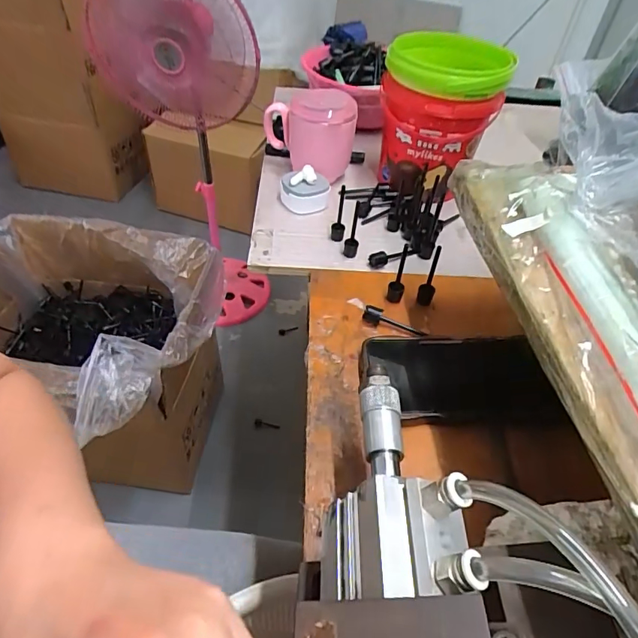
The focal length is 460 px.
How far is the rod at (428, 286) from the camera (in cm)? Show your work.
Endpoints: (440, 246), (421, 306)
Physical size ~ 5.7 cm
Size in the image = sqrt((440 - 421)**2 + (306 - 246)**2) = 63 px
Distance = focal length * physical size / size in the image = 460 * 5.7 / 63 = 41.6 cm
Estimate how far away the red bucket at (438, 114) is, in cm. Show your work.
Endpoints: (449, 32), (449, 172)
Physical size ~ 16.6 cm
Size in the image = 172 - 32 = 140 px
Distance = focal length * physical size / size in the image = 460 * 16.6 / 140 = 54.5 cm
